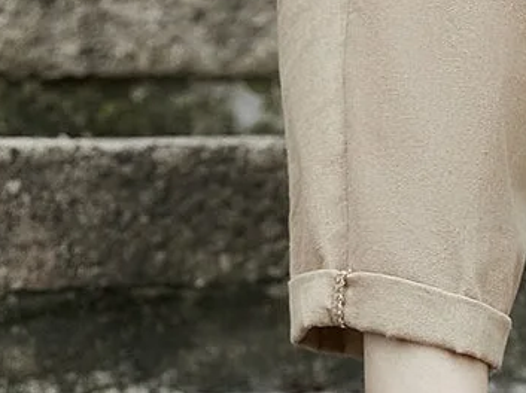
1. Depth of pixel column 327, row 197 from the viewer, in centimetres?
122 centimetres
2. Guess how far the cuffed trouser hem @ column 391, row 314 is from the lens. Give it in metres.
1.21 metres
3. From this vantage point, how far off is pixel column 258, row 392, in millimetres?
1660 millimetres
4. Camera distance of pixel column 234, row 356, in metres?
1.65 metres
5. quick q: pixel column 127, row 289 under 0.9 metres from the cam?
no
